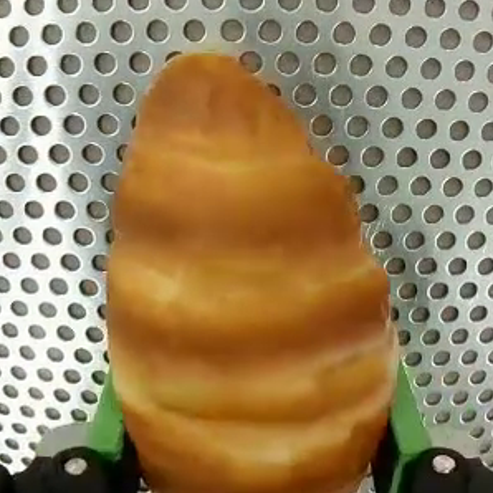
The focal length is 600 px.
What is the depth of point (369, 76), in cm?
13.1
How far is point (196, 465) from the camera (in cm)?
10.5
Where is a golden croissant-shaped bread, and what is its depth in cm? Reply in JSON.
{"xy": [252, 335], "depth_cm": 10.1}
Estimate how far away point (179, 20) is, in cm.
12.6
